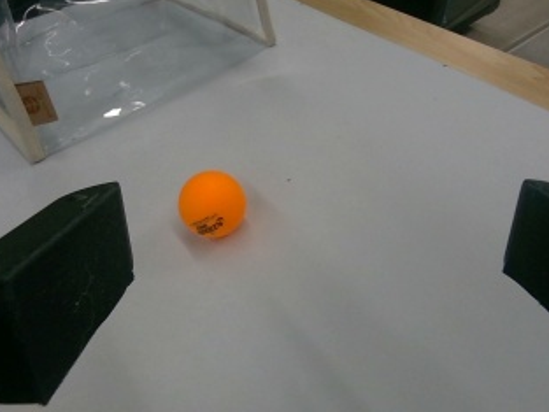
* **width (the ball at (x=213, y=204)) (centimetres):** 3.8
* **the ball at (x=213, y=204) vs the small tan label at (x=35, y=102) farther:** small tan label
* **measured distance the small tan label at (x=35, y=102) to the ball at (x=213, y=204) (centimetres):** 16.6
